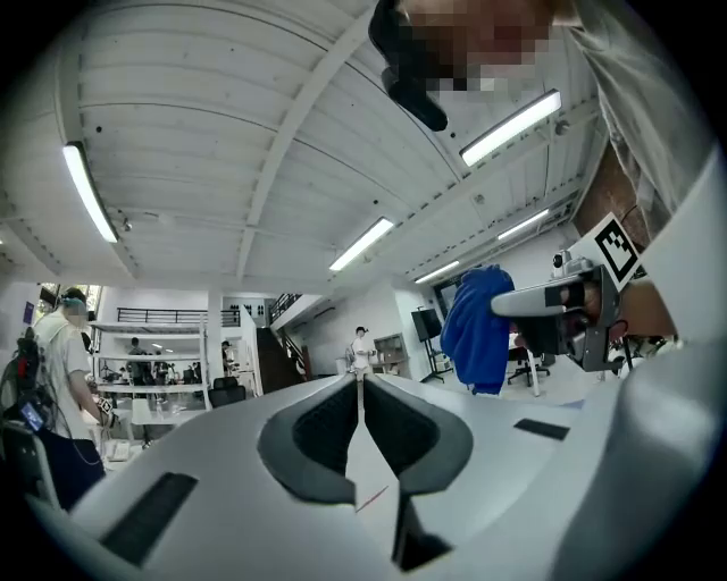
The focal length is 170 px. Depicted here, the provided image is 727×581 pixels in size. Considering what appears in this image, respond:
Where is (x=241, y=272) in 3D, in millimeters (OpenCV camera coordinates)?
(-1987, -327, 2537)

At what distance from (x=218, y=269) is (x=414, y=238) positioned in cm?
354.9

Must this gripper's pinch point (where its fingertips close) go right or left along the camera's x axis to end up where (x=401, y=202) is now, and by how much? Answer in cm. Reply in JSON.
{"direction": "right", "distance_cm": 54.4}

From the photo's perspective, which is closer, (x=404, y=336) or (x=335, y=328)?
(x=404, y=336)

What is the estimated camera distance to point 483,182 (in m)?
1.685

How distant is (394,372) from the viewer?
3394 millimetres

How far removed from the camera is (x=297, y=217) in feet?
6.574

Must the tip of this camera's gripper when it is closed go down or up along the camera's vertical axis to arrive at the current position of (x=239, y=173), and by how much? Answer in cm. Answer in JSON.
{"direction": "up", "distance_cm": 119.4}

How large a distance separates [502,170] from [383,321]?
374.3cm

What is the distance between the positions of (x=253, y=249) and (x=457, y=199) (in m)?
2.954

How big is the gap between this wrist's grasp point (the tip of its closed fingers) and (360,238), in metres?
2.052

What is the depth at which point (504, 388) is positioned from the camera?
1904 millimetres

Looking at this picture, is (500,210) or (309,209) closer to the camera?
(309,209)

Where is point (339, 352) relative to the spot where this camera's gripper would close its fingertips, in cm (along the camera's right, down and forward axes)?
(-64.1, 175.5, 486.7)

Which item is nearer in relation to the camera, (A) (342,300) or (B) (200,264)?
(B) (200,264)

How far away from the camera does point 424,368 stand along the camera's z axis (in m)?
3.720

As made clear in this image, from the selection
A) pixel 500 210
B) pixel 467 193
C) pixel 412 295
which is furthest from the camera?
pixel 412 295

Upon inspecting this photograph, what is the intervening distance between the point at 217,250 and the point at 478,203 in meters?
4.148

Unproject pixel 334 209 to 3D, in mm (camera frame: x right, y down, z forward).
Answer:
(-322, -1046, 2021)

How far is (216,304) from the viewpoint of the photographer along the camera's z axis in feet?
7.842

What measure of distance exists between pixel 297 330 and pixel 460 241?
18.770 ft

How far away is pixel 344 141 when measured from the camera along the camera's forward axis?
4.058ft

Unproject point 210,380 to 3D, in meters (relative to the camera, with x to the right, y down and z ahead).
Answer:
(-2.193, 1.302, 1.879)

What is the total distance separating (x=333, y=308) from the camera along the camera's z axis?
5.351 metres

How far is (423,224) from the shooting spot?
2.320 metres

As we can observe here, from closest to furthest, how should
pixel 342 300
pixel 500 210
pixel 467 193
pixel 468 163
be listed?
pixel 468 163 < pixel 467 193 < pixel 500 210 < pixel 342 300

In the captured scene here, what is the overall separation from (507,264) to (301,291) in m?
5.179
